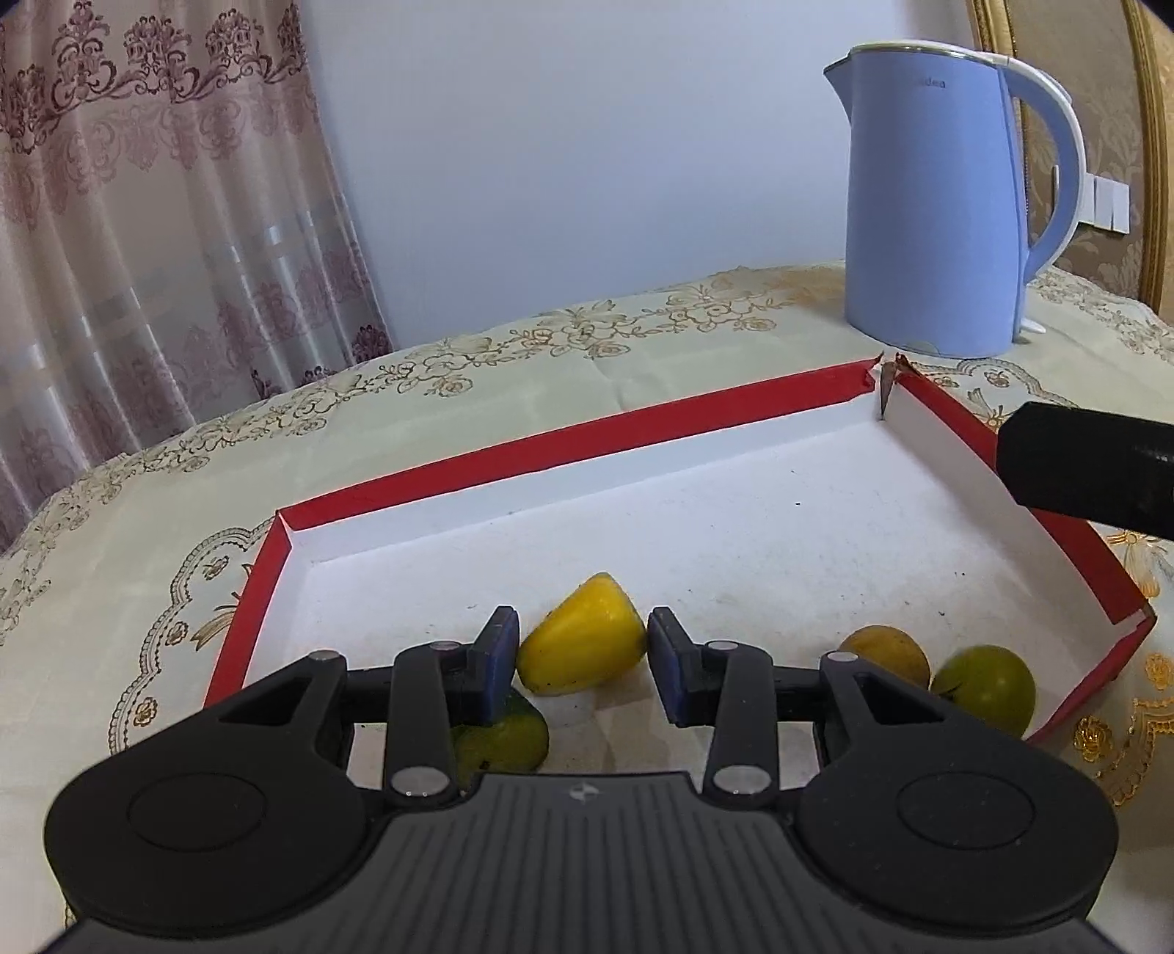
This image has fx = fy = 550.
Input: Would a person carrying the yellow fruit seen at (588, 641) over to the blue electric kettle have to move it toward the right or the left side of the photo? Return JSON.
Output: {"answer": "right"}
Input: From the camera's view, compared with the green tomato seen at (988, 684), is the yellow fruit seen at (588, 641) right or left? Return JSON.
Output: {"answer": "left"}
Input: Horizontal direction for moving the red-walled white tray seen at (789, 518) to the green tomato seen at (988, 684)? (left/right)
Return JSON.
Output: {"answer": "right"}
